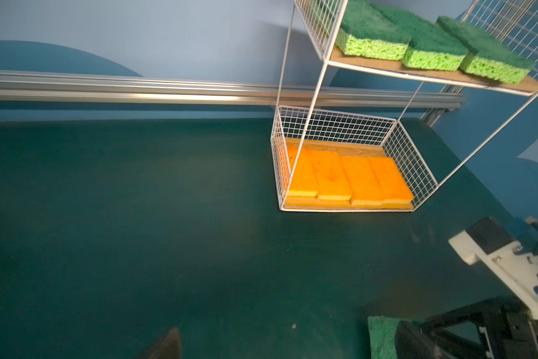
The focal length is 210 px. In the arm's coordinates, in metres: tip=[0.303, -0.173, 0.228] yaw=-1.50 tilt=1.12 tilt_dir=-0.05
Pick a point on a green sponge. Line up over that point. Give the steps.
Green sponge: pixel (492, 61)
Where the gripper would land: (248, 351)
Gap right in the image ≈ 0.210 m
Gap up in the image ≈ 0.226 m
Image right, in the arm's axes = (cos(yaw), sin(yaw)) = (cos(-1.50), sin(-1.50)) = (0.071, -0.997)
Image up, in the arm's axes = (-sin(yaw), cos(yaw)) = (0.997, 0.071)
Move = gap right × image right + gap up × image up = 0.210 × (0.071, -0.997) + 0.226 × (0.997, 0.071) = (0.240, -0.193) m
New position = tip + move = (0.303, -0.173) + (0.240, -0.193) = (0.543, -0.366) m
Length of the move = √(0.240² + (-0.193)²) = 0.308 m
Lined up to begin with (within 0.02 m)? 0.308 ≥ 0.02, so no
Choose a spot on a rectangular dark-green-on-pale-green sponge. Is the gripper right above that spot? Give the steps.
Rectangular dark-green-on-pale-green sponge: pixel (382, 326)
Where the gripper would land: (248, 351)
Gap right in the image ≈ 0.183 m
Gap up in the image ≈ 0.027 m
Image right, in the arm's axes = (cos(yaw), sin(yaw)) = (cos(-1.50), sin(-1.50)) = (0.071, -0.997)
Image up, in the arm's axes = (-sin(yaw), cos(yaw)) = (0.997, 0.071)
Move = gap right × image right + gap up × image up = 0.183 × (0.071, -0.997) + 0.027 × (0.997, 0.071) = (0.040, -0.181) m
New position = tip + move = (0.303, -0.173) + (0.040, -0.181) = (0.343, -0.354) m
Length of the move = √(0.040² + (-0.181)²) = 0.185 m
Lined up (within 0.02 m)? 0.185 ≥ 0.02, so no
